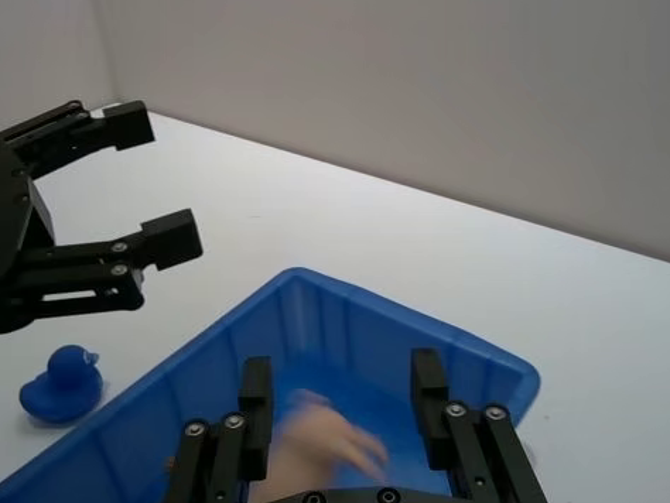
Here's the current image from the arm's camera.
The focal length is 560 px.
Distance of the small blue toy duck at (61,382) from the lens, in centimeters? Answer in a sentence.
The distance from the camera to the small blue toy duck at (61,382) is 36.4 cm.
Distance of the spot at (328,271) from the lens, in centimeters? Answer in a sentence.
The distance from the camera to the spot at (328,271) is 50.0 cm.
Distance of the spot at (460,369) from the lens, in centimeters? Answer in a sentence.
The distance from the camera to the spot at (460,369) is 32.4 cm.
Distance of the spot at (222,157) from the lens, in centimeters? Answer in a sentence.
The distance from the camera to the spot at (222,157) is 69.2 cm.
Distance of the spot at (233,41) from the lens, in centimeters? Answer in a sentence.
The distance from the camera to the spot at (233,41) is 67.7 cm.
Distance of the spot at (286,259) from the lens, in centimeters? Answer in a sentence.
The distance from the camera to the spot at (286,259) is 51.7 cm.
